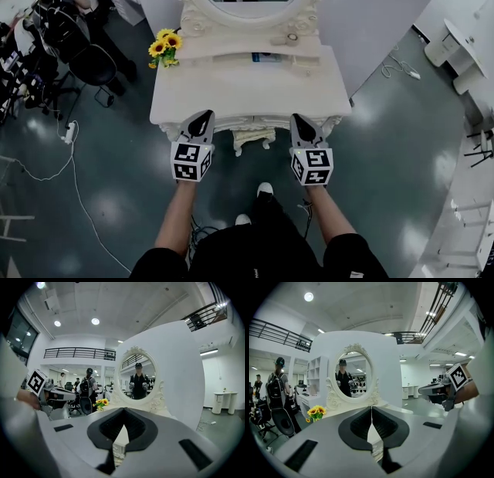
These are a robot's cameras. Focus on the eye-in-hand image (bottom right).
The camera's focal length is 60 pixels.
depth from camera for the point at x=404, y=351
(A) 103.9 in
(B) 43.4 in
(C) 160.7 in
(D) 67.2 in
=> A
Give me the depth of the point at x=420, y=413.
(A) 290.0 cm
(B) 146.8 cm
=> B
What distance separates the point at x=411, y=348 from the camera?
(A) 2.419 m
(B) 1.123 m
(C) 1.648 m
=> A
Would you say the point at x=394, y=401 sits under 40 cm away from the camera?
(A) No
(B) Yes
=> A
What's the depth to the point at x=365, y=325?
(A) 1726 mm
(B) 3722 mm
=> B
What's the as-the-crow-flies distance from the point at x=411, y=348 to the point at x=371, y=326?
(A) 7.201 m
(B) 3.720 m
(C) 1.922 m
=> B
